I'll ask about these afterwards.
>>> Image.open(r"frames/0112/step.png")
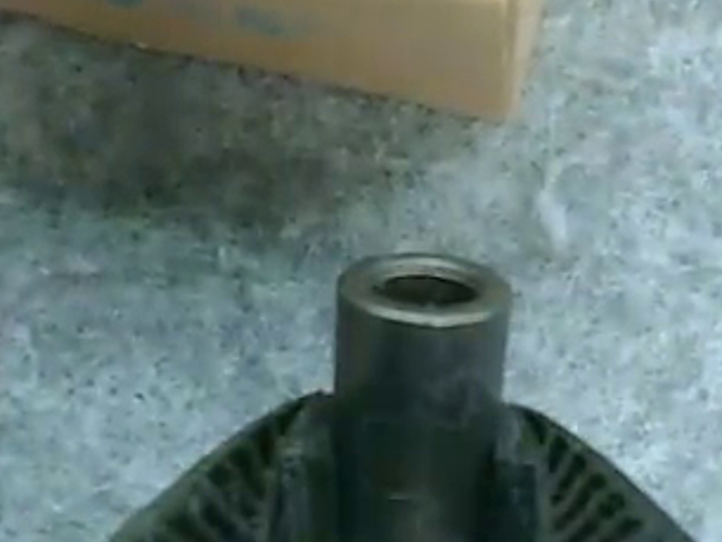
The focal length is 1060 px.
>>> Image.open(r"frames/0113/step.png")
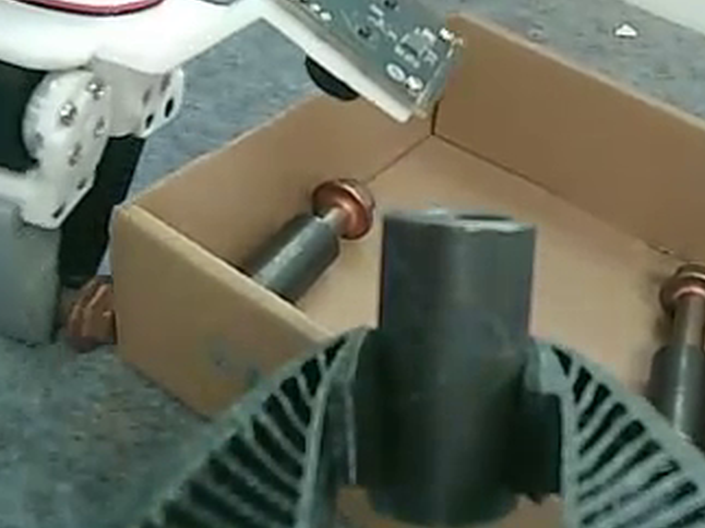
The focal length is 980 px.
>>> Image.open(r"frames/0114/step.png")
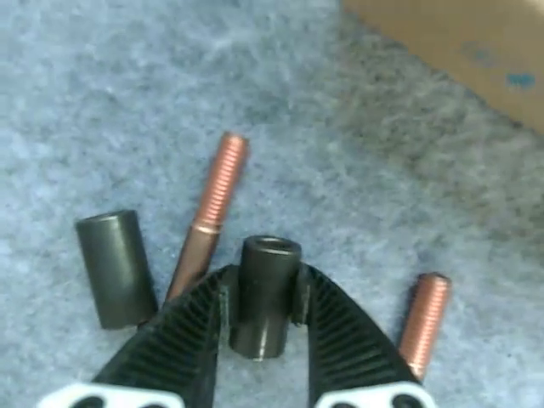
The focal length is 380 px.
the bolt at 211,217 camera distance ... 11.5 cm
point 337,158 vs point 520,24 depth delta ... 5.3 cm
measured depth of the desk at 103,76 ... 12.0 cm
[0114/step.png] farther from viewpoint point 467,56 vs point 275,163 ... point 275,163
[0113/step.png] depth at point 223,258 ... 29.1 cm
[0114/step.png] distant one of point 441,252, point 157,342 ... point 441,252
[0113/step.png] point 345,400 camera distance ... 11.8 cm
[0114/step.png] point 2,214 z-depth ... 13.1 cm
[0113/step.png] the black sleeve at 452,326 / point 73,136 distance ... 11.9 cm
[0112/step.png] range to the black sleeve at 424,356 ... 10.8 cm
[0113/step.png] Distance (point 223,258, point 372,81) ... 11.2 cm
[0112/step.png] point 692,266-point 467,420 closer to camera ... point 467,420
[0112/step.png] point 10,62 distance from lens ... 19.5 cm
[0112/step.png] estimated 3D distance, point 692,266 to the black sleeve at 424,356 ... 7.9 cm
